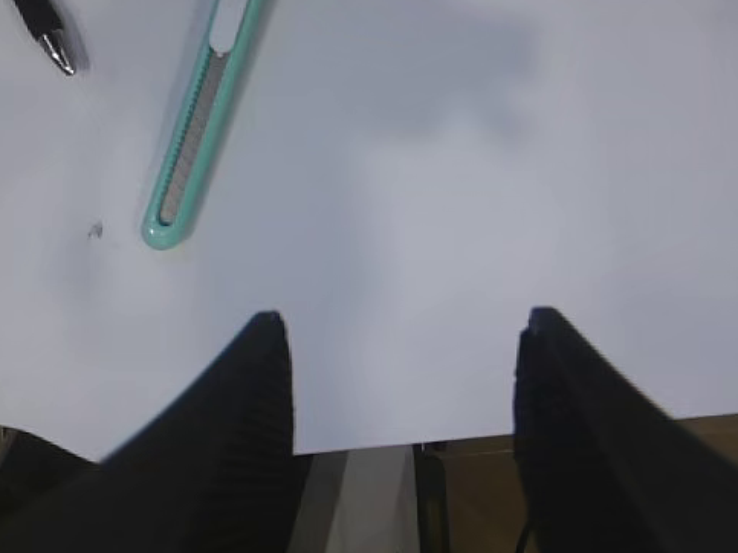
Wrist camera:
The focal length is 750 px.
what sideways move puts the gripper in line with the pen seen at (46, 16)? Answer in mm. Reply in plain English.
The horizontal offset in the image from the tool tip to the pen seen at (46, 16) is 125 mm left.
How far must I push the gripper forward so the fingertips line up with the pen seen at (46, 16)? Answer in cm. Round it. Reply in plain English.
The approach depth from the fingertips to the pen seen at (46, 16) is about 18 cm.
